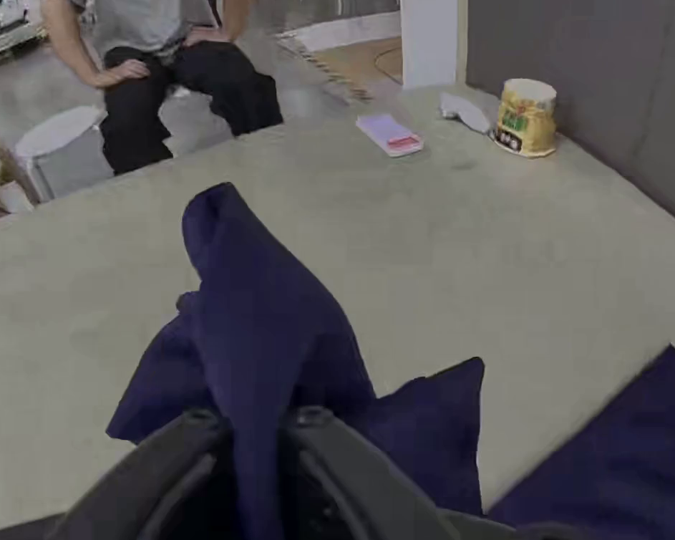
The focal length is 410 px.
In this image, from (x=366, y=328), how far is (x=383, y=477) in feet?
1.307

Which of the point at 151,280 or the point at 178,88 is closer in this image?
the point at 151,280

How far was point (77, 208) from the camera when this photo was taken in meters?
0.663

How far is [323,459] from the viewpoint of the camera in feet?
0.257

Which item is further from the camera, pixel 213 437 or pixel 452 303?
pixel 452 303

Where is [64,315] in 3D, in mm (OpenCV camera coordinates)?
(-378, 74, 484)

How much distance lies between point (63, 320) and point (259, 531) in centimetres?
53.1

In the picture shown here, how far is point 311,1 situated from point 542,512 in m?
5.077

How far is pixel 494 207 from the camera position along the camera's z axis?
0.610 metres

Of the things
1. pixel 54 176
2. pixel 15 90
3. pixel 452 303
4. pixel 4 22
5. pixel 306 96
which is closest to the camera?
pixel 452 303

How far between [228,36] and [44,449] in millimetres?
1097

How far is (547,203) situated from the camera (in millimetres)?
610

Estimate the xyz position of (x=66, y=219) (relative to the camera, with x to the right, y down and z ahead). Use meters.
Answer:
(-0.503, -0.086, 0.639)

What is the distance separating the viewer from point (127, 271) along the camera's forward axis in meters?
0.542

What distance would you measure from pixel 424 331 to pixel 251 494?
15.61 inches

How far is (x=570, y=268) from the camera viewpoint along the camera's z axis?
517mm

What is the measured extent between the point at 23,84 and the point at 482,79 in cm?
495.5

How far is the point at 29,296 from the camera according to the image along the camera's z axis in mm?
505

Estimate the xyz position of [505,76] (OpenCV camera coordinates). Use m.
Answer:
(0.387, -0.404, 0.790)

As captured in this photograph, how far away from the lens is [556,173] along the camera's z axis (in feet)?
2.183

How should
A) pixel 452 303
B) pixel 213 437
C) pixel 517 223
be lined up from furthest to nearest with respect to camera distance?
1. pixel 517 223
2. pixel 452 303
3. pixel 213 437

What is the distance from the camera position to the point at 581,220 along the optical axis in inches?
22.85

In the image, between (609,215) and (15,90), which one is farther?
(15,90)
